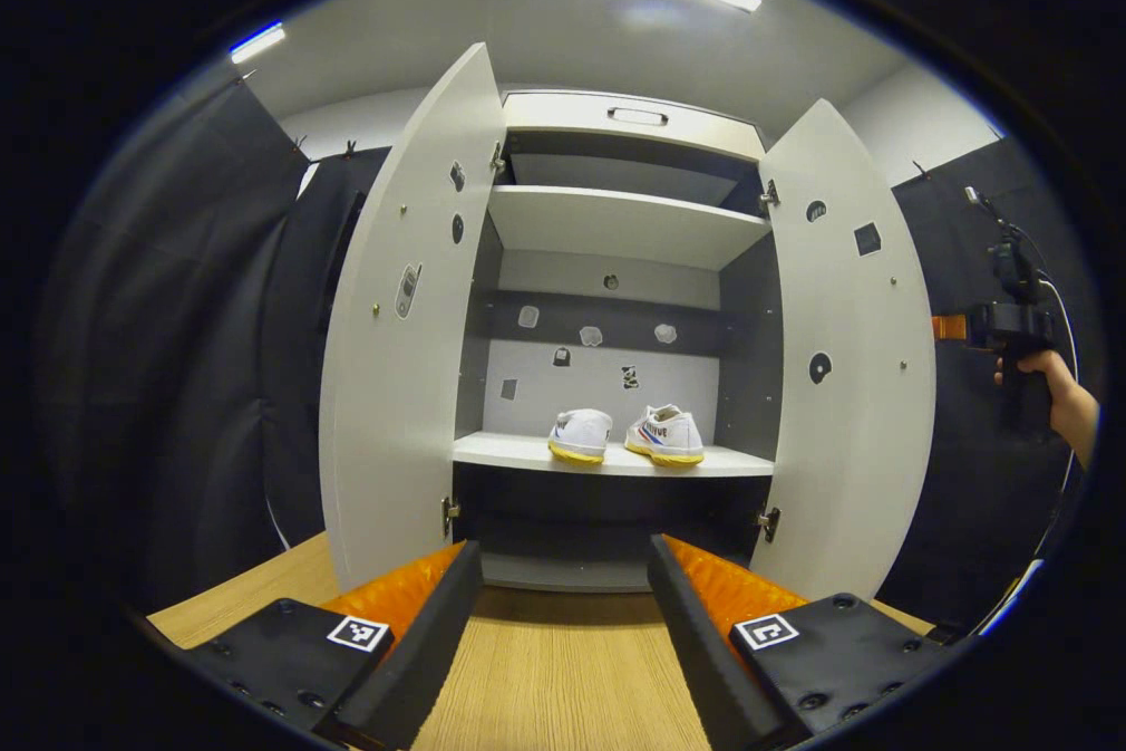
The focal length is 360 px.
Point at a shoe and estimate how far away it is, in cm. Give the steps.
Location: (582, 424)
Edge pixels: (552, 428), (605, 441)
Size in pixels = √((605 - 552)² + (441 - 428)²) = 55 px
Actual size ≈ 7.1 cm
Depth = focal length × actual size / size in pixels = 360 × 7.1 / 55 = 46.5 cm
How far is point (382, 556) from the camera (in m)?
0.26
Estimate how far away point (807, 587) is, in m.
0.32
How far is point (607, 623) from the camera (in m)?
0.44
